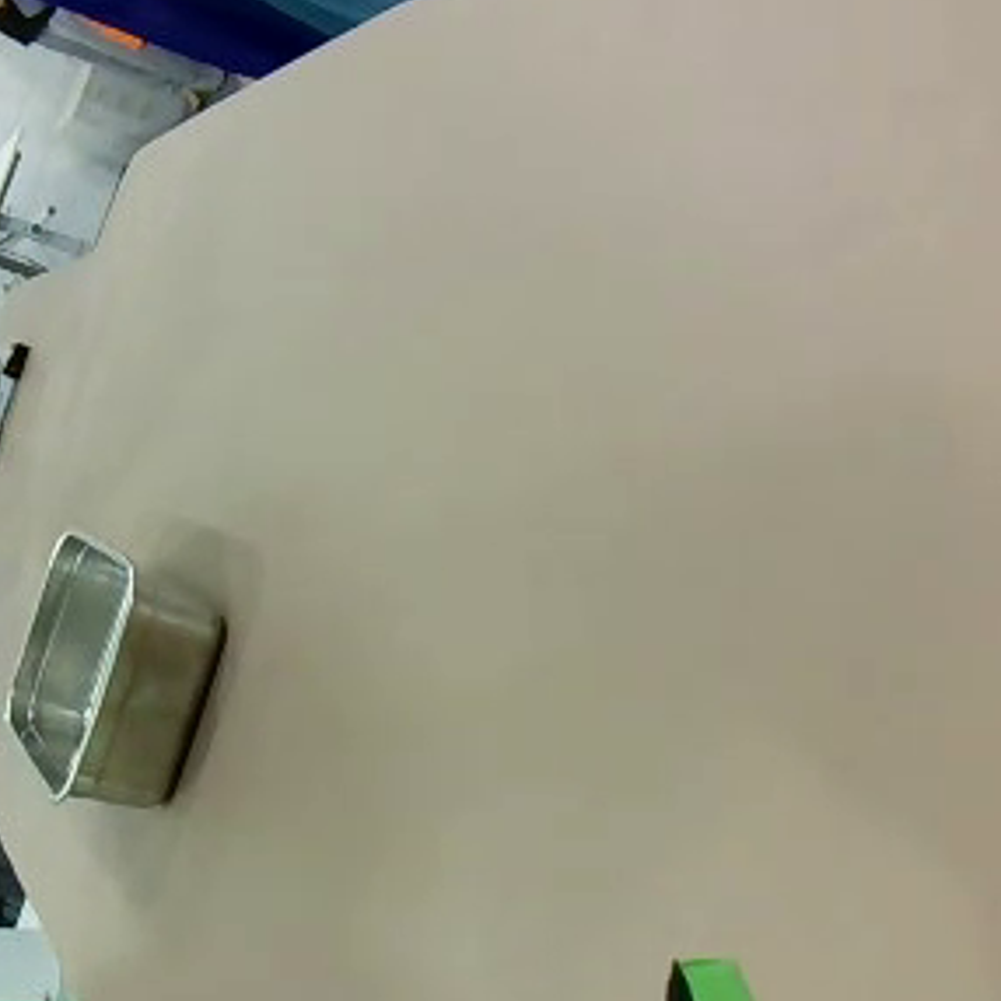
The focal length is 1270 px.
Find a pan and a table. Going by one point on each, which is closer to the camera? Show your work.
Pan: at (113, 670), depth ~ 59.6 cm
Table: at (785, 435), depth ~ 32.8 cm
Compare the depths: 32.8 < 59.6
Answer: table
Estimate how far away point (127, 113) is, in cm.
511.8
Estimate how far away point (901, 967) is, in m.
0.255
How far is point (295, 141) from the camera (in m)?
0.755
